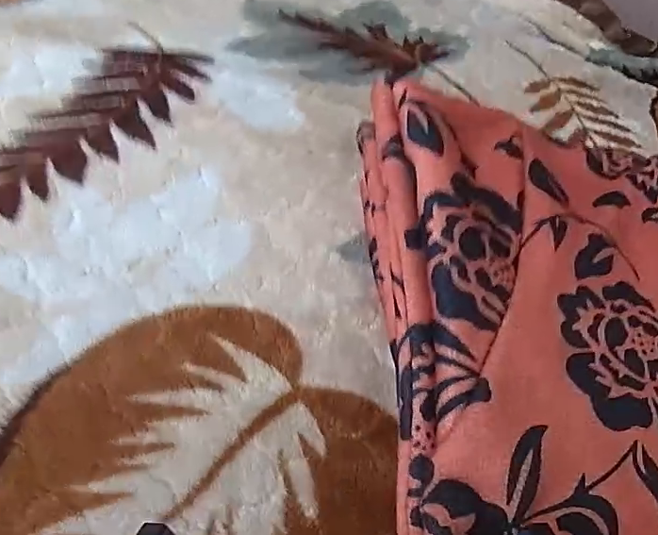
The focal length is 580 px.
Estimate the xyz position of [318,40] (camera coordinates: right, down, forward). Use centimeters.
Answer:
(-0.7, -14.5, 34.7)

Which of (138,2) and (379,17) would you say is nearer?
(138,2)

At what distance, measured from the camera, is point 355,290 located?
224 millimetres

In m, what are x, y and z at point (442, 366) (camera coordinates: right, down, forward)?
(0.032, 0.027, 0.159)

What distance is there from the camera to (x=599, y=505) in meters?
0.135

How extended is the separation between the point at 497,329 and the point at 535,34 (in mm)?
385

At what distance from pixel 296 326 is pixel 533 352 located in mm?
84

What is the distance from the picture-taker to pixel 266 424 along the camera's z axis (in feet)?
0.584

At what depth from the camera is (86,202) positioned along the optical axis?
221mm

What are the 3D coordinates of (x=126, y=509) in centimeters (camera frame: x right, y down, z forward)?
(-5.9, 6.7, 14.9)

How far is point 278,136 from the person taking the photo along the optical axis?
0.892 feet

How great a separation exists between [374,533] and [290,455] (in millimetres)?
36

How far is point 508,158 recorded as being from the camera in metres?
0.229

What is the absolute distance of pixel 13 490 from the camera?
0.142 meters

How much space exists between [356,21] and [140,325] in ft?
0.922

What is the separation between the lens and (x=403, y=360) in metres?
0.168

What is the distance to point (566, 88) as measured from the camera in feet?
1.341

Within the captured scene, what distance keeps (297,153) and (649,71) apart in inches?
16.00

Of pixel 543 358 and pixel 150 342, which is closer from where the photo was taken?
pixel 543 358

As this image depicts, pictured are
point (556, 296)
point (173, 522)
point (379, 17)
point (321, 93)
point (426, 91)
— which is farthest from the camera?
point (379, 17)

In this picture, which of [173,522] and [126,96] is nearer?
[173,522]

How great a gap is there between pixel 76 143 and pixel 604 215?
230 millimetres

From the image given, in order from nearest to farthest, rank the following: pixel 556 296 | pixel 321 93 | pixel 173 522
pixel 173 522
pixel 556 296
pixel 321 93
